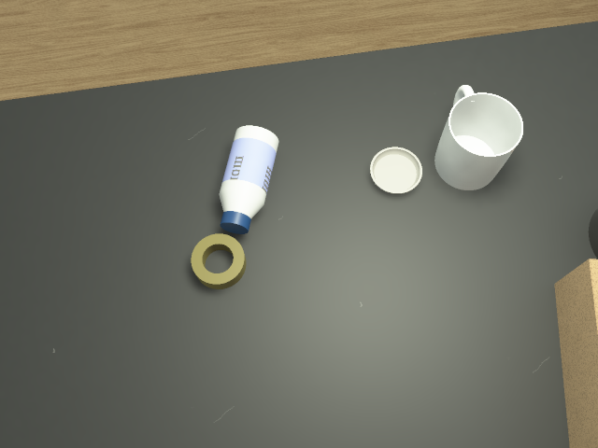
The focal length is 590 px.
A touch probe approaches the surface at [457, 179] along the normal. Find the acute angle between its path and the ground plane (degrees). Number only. 2
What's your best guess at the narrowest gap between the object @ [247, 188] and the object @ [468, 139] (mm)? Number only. 173
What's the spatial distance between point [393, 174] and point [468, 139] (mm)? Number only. 97
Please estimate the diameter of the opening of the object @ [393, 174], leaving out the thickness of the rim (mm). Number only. 52
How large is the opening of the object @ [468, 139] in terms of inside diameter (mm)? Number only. 70
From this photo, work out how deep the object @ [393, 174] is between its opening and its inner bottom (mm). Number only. 7
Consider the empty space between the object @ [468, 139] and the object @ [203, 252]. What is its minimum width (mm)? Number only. 231
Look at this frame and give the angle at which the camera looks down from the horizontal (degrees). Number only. 68
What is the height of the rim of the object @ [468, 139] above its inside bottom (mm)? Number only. 79
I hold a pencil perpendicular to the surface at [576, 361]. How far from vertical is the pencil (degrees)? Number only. 90
